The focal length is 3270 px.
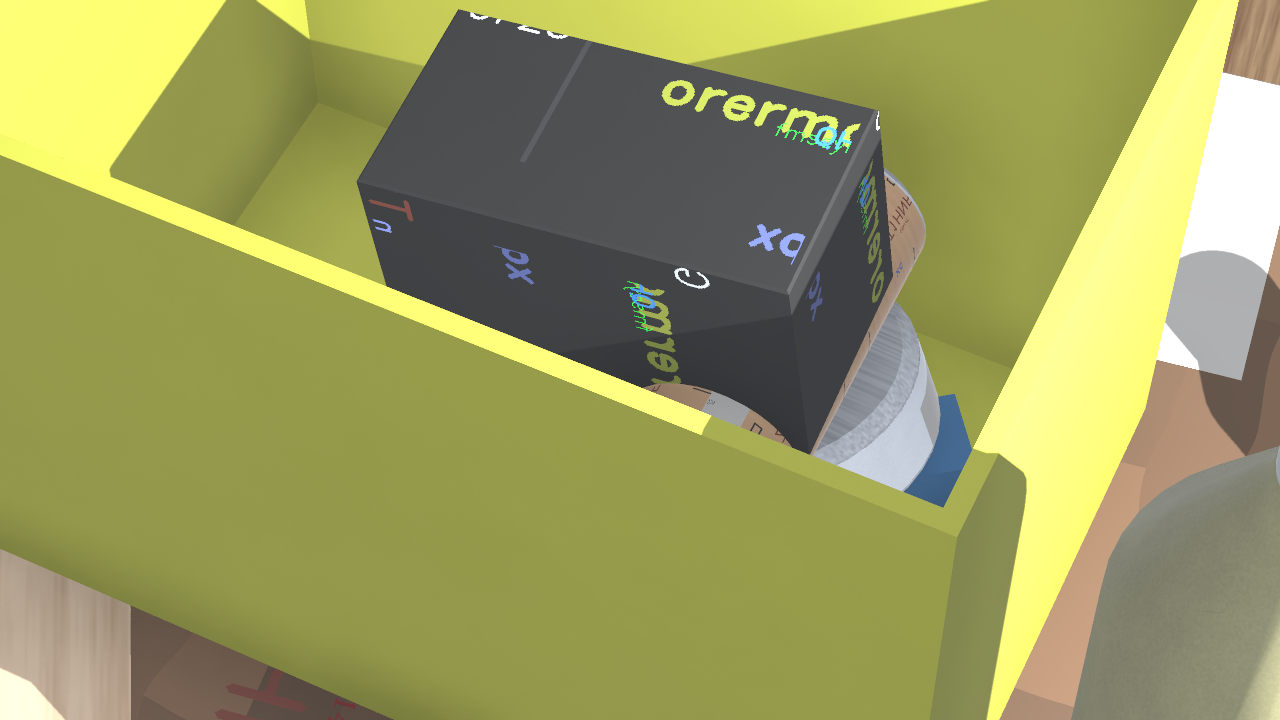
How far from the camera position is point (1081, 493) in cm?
95.2

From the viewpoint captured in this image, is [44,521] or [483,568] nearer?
[483,568]

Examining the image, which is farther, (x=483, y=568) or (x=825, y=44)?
(x=825, y=44)

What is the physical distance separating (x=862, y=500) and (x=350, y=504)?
17.5 cm

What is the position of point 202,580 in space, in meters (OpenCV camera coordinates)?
(-0.128, 0.064, 0.954)

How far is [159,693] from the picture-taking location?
97.5cm

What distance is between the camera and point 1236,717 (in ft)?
2.270

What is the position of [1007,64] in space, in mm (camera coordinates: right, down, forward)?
(104, -83, 922)

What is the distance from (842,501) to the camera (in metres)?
0.759

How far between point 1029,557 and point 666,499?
0.140 metres

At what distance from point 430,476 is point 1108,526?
260 mm

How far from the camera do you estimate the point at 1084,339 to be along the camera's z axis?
0.830 metres

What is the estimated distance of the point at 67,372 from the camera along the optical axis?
888 millimetres

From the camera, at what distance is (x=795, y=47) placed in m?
0.959

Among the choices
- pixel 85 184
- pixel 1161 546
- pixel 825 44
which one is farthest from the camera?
pixel 825 44

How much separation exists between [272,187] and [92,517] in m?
0.165

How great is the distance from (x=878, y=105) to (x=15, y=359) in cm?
26.2

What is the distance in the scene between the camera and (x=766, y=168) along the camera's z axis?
87.0 centimetres

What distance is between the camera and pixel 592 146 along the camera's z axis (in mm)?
882

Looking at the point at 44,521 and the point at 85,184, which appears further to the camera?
the point at 44,521

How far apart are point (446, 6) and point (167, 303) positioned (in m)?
0.221

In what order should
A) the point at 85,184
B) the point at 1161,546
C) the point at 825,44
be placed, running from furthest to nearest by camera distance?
1. the point at 825,44
2. the point at 85,184
3. the point at 1161,546

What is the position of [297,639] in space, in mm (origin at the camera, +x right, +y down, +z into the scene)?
(-100, 82, 956)
